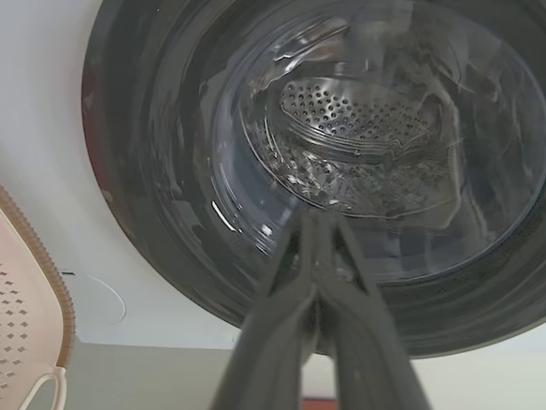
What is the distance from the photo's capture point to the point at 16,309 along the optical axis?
51.2 cm

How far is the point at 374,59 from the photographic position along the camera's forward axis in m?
0.376

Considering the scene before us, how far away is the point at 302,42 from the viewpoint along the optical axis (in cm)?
37.0

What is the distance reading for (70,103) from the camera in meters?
0.426

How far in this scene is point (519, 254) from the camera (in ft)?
1.408

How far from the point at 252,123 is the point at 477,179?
221 mm

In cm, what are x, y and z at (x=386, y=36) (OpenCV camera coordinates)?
(9.2, -13.7, 35.6)

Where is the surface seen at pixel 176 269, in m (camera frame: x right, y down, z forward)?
(-0.098, 0.064, 0.494)

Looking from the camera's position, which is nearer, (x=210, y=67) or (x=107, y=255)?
(x=210, y=67)

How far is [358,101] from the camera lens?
0.411m

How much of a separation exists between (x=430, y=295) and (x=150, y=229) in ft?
0.968

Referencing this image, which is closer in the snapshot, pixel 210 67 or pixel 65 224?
pixel 210 67

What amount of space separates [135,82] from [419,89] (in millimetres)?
241

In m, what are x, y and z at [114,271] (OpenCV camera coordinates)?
(-0.192, 0.080, 0.595)

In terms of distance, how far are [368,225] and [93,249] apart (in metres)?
0.323

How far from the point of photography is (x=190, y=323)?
0.647m

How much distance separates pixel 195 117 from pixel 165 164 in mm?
53

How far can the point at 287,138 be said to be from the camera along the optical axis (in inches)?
17.52

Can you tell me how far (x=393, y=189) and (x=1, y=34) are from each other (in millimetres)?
380

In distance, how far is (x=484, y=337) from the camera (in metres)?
0.472
